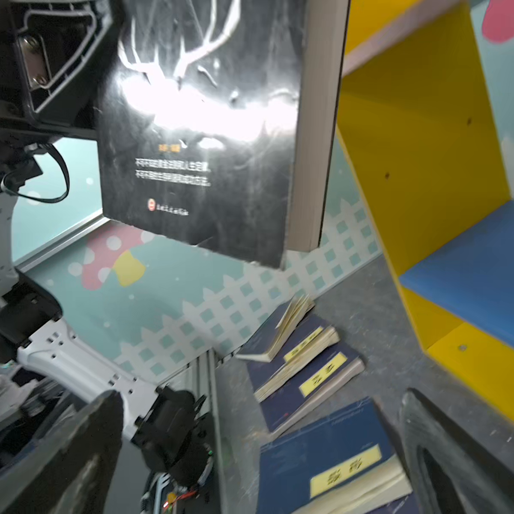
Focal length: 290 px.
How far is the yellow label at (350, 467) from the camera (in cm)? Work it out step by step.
Physical span ≈ 9.4 cm
Opposite edges: (310, 488), (380, 452)
Span in the image = √((380 − 310)² + (488 − 452)²) = 79 px
Distance from the camera = focal length × physical span ÷ span in the image = 290 × 9.4 ÷ 79 = 34.5 cm
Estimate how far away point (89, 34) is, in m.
0.158
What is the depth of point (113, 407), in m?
0.089
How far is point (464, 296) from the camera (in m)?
0.318
